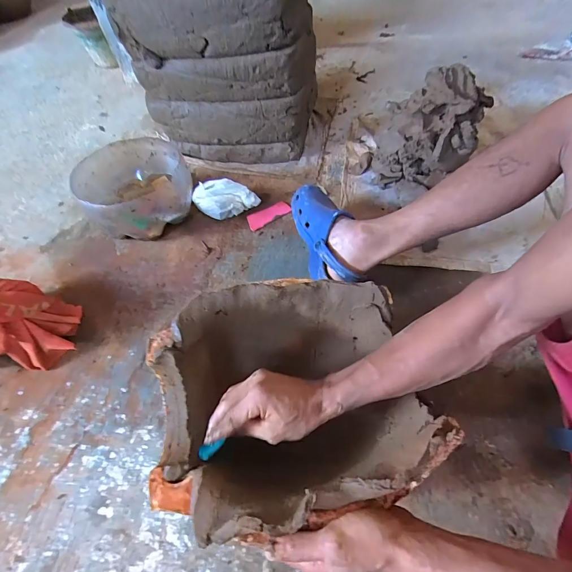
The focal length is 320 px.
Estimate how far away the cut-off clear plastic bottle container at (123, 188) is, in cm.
76.5
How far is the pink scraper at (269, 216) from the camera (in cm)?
76.9
